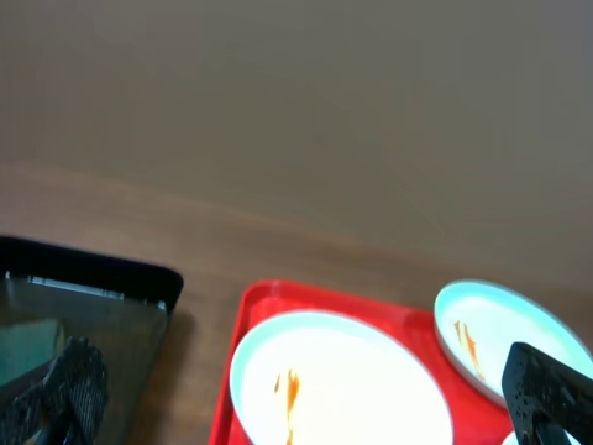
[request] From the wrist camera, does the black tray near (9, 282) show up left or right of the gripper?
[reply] left
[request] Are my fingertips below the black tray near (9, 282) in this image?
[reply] yes
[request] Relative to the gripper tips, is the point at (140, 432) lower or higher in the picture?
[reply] lower
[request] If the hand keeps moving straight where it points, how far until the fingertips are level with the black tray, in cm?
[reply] 23.0 cm
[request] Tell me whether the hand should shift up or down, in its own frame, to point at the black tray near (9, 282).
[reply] down
